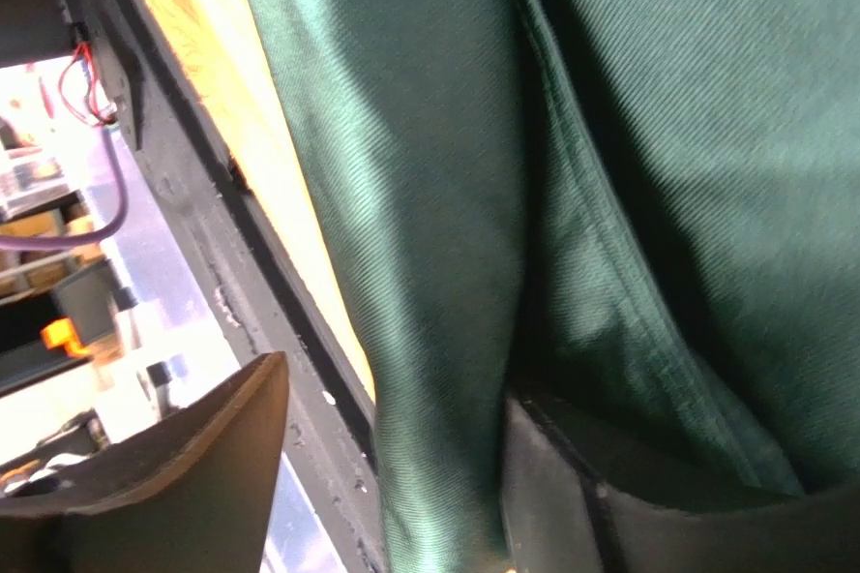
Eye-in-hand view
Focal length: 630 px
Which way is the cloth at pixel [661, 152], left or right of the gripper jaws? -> right
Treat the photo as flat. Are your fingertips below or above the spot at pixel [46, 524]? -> above
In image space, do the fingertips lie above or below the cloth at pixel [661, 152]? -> below
